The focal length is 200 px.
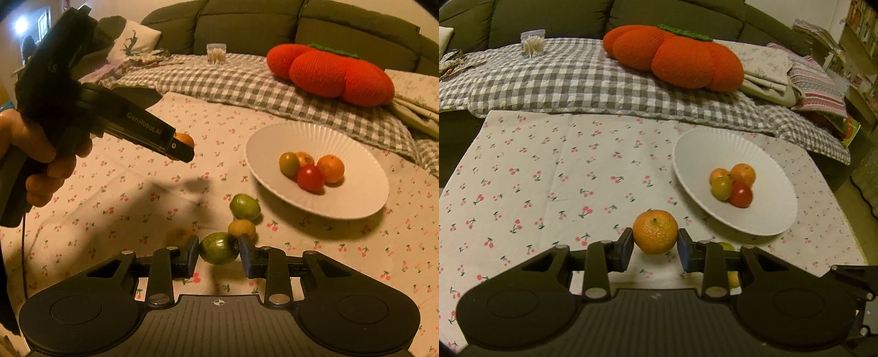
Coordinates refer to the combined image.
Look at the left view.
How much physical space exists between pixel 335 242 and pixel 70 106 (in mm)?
275

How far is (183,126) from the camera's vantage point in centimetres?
40.6

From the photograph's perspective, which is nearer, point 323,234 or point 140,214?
point 323,234

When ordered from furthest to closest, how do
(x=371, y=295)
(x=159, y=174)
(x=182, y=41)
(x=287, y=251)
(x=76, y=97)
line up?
(x=182, y=41) > (x=159, y=174) > (x=287, y=251) > (x=76, y=97) > (x=371, y=295)

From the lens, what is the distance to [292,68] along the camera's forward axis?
0.373 m

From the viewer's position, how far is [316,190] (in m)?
0.242

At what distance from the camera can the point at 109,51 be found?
1.070 meters

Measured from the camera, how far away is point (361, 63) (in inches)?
12.81

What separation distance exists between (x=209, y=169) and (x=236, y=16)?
1014 mm

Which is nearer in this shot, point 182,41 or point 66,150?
point 66,150

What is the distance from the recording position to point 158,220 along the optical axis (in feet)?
0.779

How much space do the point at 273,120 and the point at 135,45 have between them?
1.190 metres

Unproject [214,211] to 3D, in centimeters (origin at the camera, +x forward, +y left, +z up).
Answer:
(24.3, 0.8, -2.5)

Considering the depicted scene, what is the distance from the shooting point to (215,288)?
174 mm

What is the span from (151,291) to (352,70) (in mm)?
498

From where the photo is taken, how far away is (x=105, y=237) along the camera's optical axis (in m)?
0.217

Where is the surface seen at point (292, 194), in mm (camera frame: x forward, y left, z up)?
(232, -85, -5)
